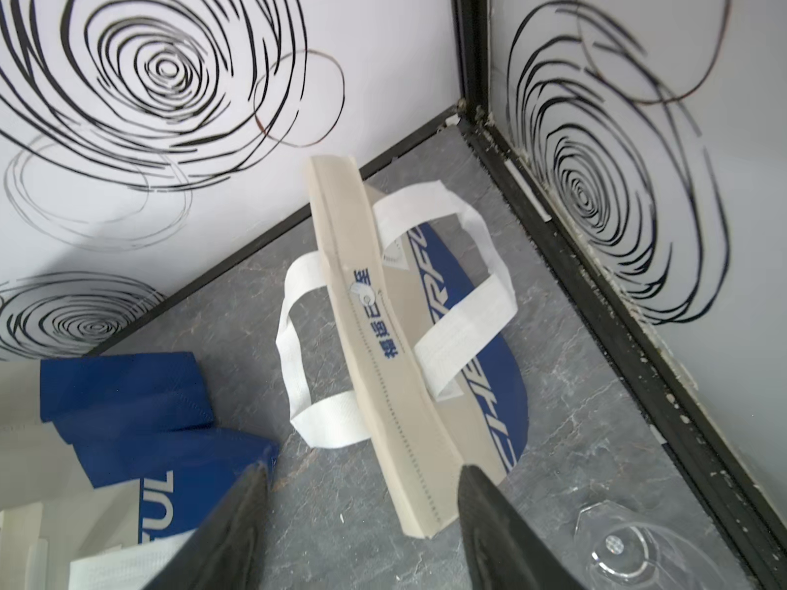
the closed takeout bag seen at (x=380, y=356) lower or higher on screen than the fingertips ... higher
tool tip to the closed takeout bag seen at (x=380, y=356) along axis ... 7 cm
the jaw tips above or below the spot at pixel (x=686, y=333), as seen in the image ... below
